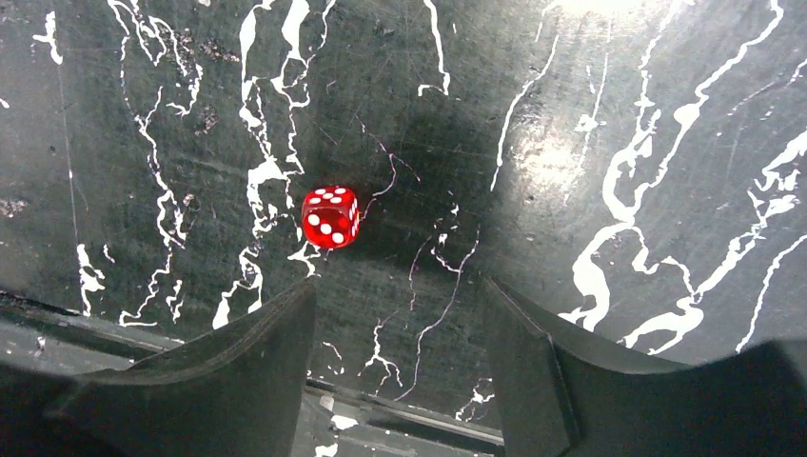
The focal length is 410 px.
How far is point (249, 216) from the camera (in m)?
0.17
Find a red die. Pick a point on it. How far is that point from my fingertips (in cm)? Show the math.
Where the fingertips would meet: at (382, 281), depth ≈ 14.9 cm
Red die: at (331, 202), depth ≈ 14.7 cm
Forward = object depth - fingertip depth = 14.7 - 14.9 = -0.2 cm
Right of the fingertips ≈ -1.8 cm
Down from the fingertips ≈ -2.8 cm
Distance = √(forward² + right² + down²) = √((-0.2)² + (-1.8)² + (-2.8)²) = 3.3 cm
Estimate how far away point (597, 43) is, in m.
0.13
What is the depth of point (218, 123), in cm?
14.9
